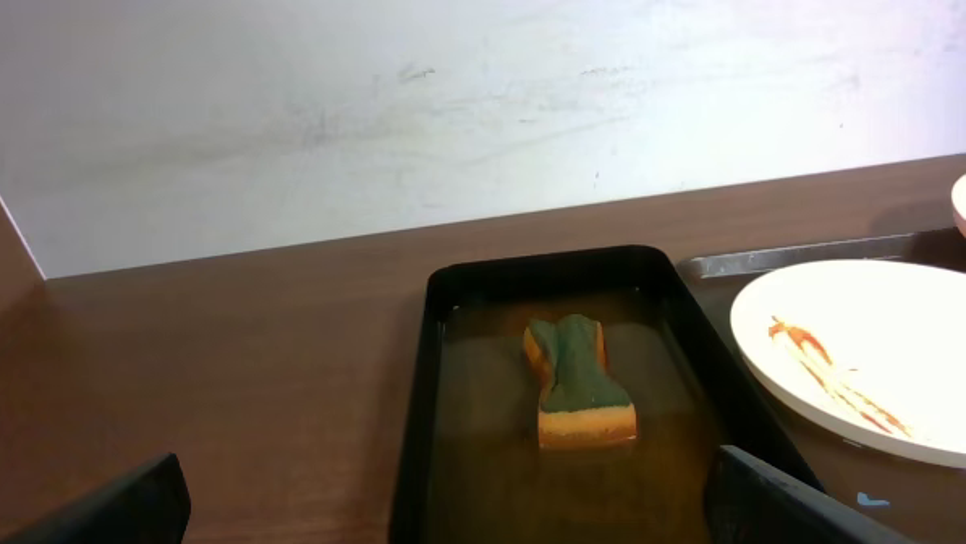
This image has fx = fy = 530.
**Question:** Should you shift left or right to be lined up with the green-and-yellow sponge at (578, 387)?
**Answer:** Right

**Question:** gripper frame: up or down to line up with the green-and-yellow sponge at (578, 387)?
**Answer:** Down

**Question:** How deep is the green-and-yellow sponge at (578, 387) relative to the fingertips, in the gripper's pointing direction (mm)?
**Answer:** 188 millimeters

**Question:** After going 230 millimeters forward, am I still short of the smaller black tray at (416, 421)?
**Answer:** No

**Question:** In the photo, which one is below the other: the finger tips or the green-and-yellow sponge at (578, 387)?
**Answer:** The finger tips

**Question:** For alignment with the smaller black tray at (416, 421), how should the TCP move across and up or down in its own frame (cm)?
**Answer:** Left by 2.0 centimeters / down by 13.9 centimeters

